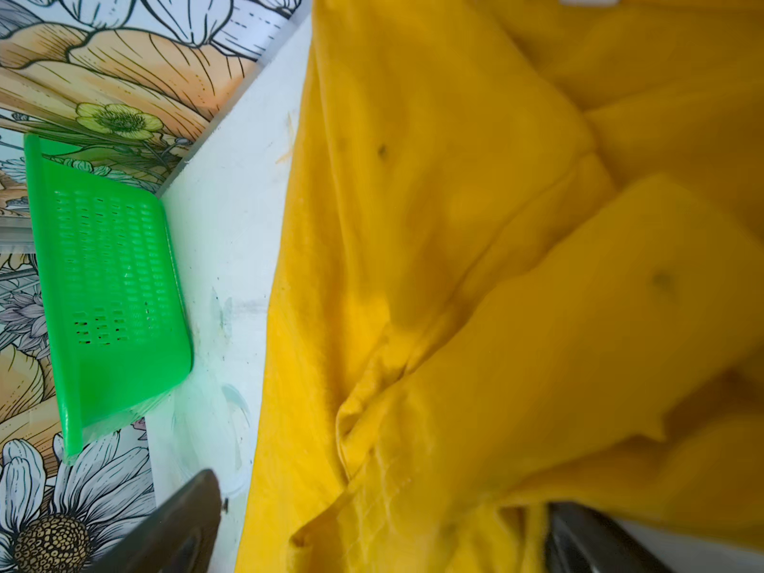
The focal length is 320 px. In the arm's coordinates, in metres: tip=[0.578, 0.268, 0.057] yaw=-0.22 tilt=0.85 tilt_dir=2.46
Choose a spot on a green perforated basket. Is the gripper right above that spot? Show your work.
Green perforated basket: at (119, 339)
Where the gripper would land: (443, 438)
Error right in the image ≈ -0.272 m
Error up in the image ≈ 0.002 m
Image right, in the arm's axes = (cos(yaw), sin(yaw)) = (cos(-0.22), sin(-0.22)) = (0.976, -0.218)
Image up, in the arm's axes = (-sin(yaw), cos(yaw)) = (0.218, 0.976)
Move = error right × image right + error up × image up = -0.272 × (0.976, -0.218) + 0.002 × (0.218, 0.976) = (-0.265, 0.061) m
Goal = tip + move = (0.578, 0.268) + (-0.265, 0.061) = (0.313, 0.329) m
Length of the move = √((-0.265)² + 0.061²) = 0.272 m
Lined up (within 0.02 m)? 0.272 ≥ 0.02, so no
